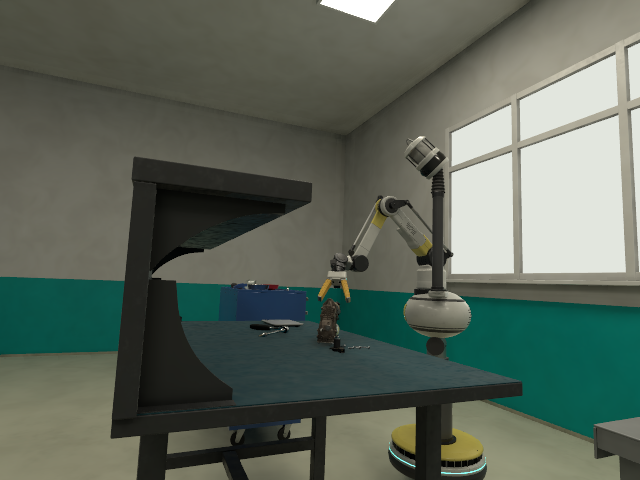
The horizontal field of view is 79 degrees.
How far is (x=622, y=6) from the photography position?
2.747m

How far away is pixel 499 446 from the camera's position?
101.53 inches

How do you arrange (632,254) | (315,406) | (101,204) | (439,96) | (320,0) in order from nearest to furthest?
(315,406), (632,254), (320,0), (439,96), (101,204)

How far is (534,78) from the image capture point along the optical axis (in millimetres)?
3364

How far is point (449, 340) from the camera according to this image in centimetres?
406.0

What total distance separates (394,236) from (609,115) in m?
2.764

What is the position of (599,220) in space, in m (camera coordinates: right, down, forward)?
(1.990, -0.139, 2.772)

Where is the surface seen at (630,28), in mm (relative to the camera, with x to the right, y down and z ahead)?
(2144, -1460, 2688)

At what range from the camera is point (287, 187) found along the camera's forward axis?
769mm

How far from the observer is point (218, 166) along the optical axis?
586.5 centimetres

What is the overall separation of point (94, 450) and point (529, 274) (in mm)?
3328

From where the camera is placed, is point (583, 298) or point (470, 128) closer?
point (583, 298)

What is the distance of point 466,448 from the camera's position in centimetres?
186.2

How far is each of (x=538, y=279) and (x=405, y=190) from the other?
7.224ft

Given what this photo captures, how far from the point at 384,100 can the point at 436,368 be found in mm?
4950

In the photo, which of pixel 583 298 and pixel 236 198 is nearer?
pixel 236 198

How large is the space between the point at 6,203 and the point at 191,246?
4284mm

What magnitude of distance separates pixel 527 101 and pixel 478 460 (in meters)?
2.944

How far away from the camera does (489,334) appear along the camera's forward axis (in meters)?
3.590

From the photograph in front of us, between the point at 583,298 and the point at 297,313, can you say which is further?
the point at 583,298

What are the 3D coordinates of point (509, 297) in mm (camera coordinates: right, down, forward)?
(1666, 505, 3422)

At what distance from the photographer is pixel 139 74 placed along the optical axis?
16.414 ft

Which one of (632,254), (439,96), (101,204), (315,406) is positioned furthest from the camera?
(101,204)
